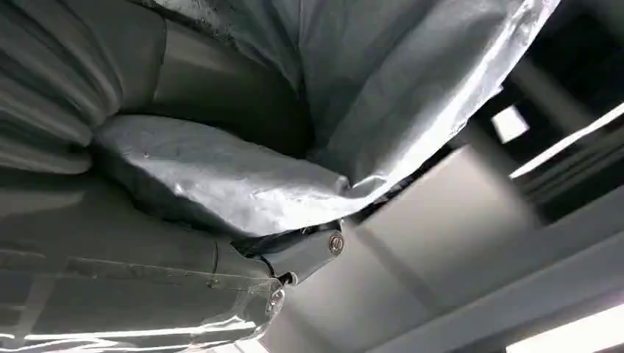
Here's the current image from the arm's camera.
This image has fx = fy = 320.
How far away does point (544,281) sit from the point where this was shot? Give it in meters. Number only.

1.96

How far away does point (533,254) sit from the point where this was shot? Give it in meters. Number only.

1.97

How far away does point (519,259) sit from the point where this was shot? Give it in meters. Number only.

2.00

